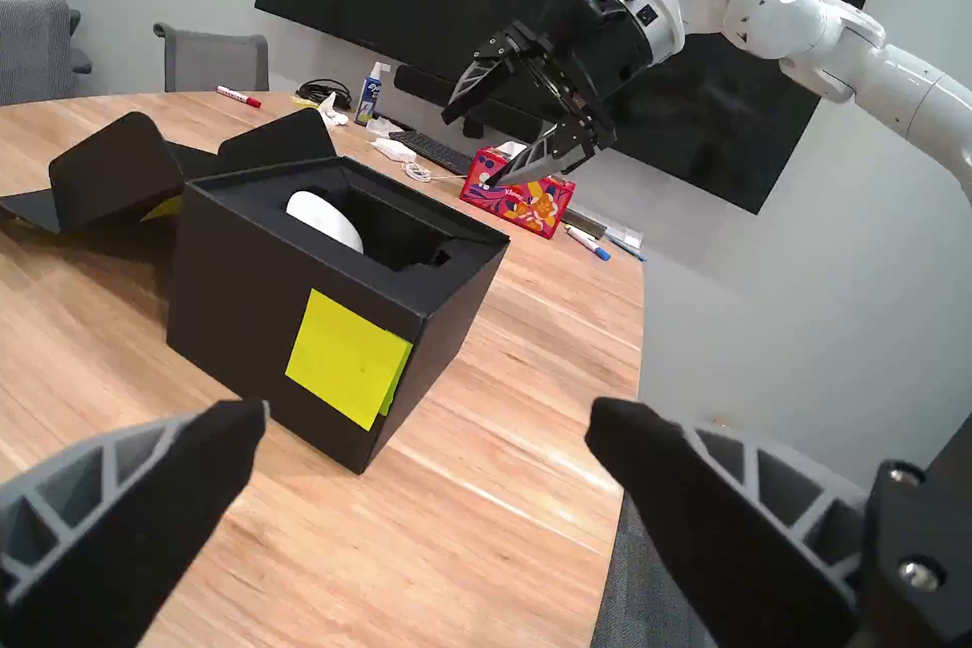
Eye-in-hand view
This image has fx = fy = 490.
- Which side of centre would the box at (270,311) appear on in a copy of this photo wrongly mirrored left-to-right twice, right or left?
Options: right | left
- left
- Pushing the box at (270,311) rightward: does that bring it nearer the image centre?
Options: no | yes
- yes
